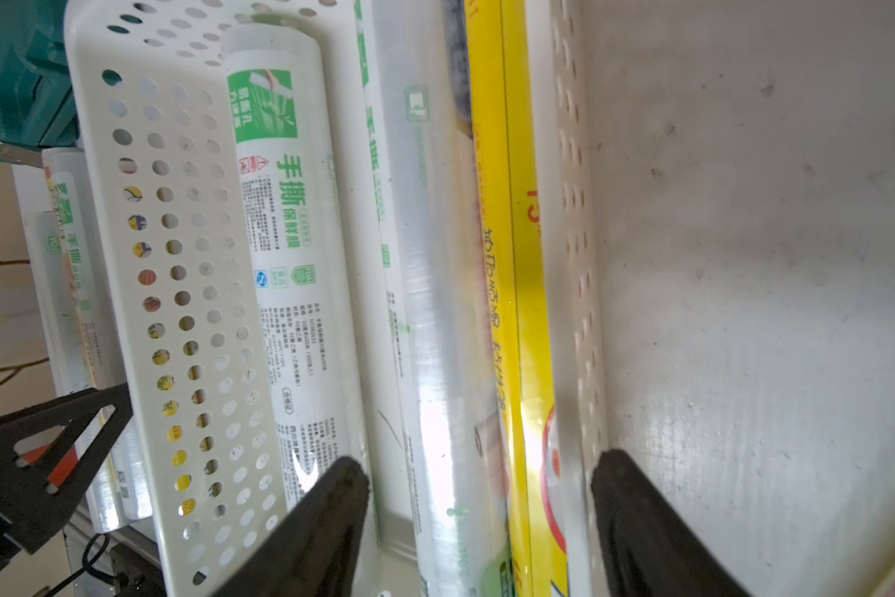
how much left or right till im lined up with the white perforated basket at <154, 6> 15.8 centimeters left
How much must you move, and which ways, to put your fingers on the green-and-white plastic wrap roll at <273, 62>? 9.7 centimeters left, 9.0 centimeters up, 14.3 centimeters forward
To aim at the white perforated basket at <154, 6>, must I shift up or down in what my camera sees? Up
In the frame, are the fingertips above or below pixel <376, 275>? Below
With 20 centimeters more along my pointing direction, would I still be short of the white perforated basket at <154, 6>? No
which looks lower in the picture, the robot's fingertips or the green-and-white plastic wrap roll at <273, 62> The robot's fingertips
